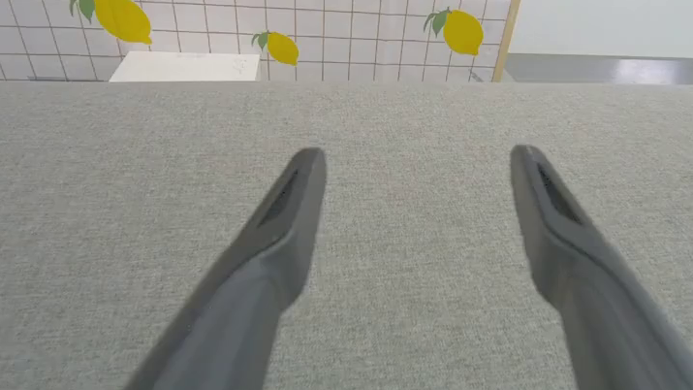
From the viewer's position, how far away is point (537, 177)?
8.9cm

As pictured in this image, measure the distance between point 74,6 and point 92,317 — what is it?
29.98 inches

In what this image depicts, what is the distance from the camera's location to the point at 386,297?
0.213m

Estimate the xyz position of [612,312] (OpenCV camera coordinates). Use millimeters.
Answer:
(37, 16, 64)

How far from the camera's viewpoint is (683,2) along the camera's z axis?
1.001 m

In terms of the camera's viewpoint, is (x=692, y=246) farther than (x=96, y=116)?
No

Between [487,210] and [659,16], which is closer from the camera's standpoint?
[487,210]

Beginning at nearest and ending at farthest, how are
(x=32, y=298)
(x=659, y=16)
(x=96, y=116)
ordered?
(x=32, y=298) → (x=96, y=116) → (x=659, y=16)

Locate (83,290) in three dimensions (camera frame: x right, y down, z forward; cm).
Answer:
(-10.8, 3.9, 21.4)

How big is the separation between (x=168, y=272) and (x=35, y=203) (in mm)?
88

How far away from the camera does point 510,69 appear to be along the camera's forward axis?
1.147m

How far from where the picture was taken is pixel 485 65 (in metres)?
0.901

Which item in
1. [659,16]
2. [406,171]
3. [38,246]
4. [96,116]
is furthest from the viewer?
[659,16]

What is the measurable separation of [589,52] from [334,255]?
3.651ft

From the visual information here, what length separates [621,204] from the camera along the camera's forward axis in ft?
0.861

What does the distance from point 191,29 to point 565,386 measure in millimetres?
812

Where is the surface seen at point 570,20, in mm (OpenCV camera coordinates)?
(525, -407, 1018)

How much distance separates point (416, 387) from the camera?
0.609 ft

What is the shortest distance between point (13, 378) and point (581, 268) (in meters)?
0.199

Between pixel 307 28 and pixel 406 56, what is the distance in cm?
19.4

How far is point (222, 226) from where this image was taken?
242mm

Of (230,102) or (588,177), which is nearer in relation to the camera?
(588,177)

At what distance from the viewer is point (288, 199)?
9.5 cm
